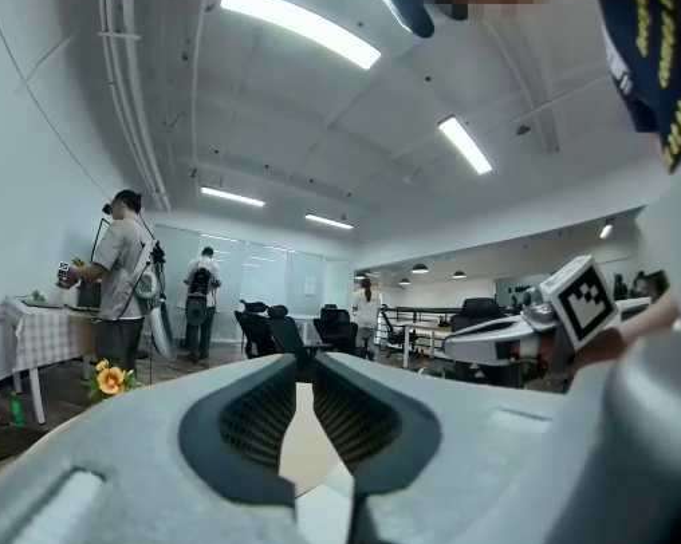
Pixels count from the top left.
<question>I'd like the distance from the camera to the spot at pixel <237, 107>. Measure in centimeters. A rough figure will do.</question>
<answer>Around 201 cm</answer>
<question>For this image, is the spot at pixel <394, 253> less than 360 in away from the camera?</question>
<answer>Yes</answer>
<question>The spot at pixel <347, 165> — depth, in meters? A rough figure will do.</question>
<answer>Around 3.78 m</answer>
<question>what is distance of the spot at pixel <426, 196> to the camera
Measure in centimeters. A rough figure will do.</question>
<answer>Around 458 cm</answer>
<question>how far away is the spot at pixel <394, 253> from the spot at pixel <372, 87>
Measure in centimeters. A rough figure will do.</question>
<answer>Around 369 cm</answer>
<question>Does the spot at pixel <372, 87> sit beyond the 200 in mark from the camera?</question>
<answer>No</answer>
